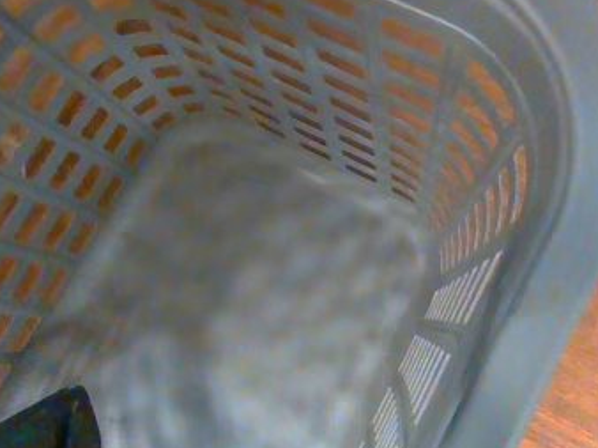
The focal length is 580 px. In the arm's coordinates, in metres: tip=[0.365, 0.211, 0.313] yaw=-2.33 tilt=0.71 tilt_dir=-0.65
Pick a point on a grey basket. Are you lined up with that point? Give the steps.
Grey basket: pixel (53, 23)
Spot straight below the gripper: (421, 372)
Error right in the picture: about -0.195 m
Error up in the picture: about 0.182 m
Picture right, in the arm's axes = (cos(yaw), sin(yaw)) = (cos(-2.33), sin(-2.33)) = (-0.688, -0.725)
Picture up, in the arm's axes = (-sin(yaw), cos(yaw)) = (0.725, -0.688)
Move = error right * picture right + error up * picture up = -0.195 * (-0.688, -0.725) + 0.182 * (0.725, -0.688) = (0.266, 0.016) m
Target = tip + move = (0.365, 0.211) + (0.266, 0.016) = (0.631, 0.227) m
Length of the move = sqrt(0.266^2 + 0.016^2) = 0.266 m
Lined up (within 0.02 m)? 0.266 >= 0.02, so no
